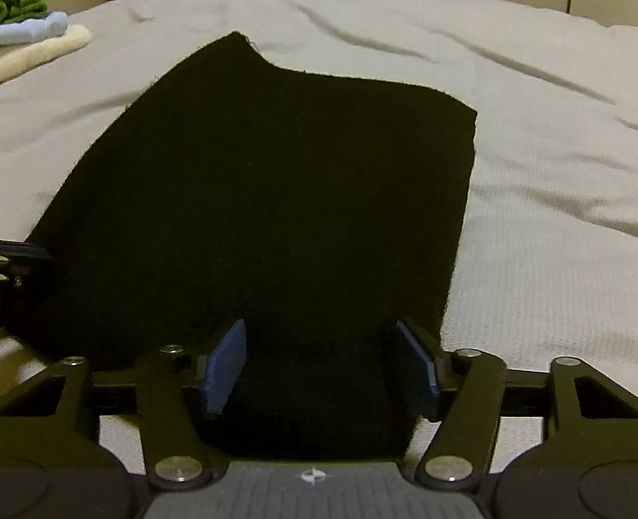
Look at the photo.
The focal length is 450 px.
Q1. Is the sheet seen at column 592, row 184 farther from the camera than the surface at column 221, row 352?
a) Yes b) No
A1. a

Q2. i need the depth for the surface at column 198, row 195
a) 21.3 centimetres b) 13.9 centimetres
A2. a

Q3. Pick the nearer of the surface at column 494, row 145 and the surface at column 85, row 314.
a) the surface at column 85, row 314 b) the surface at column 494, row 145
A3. a

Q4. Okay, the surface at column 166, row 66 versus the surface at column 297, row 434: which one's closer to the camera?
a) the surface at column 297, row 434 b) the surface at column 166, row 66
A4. a

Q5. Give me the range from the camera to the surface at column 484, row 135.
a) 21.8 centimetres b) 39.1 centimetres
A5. b

